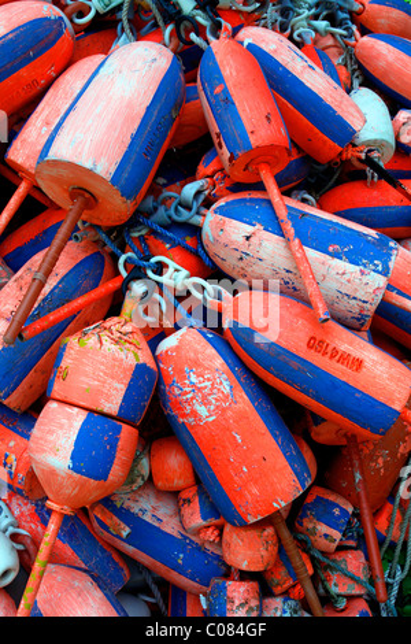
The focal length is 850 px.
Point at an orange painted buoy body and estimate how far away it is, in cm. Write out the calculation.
Location: (228, 426)
Opposite edges: (173, 333), (276, 510)
Apparent size = √((276 − 173)² + (510 − 333)²) = 205 px
Real size ≈ 31.0 cm
Depth = focal length × real size / apparent size = 850 × 31.0 / 205 = 128.5 cm
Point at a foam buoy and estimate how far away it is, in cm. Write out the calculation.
Location: (250, 136)
Opposite edges: (214, 43), (324, 319)
Apparent size = √((324 − 214)² + (319 − 43)²) = 297 px
Real size ≈ 47.4 cm
Depth = focal length × real size / apparent size = 850 × 47.4 / 297 = 135.7 cm
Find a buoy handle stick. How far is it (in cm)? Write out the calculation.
Location: (366, 518)
Opposite edges: (350, 435), (382, 603)
Apparent size = √((382 − 350)² + (603 − 435)²) = 171 px
Real size ≈ 27.3 cm
Depth = focal length × real size / apparent size = 850 × 27.3 / 171 = 135.7 cm
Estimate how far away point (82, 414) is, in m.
1.245
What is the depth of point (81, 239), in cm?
146.3
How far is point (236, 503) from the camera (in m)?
1.294
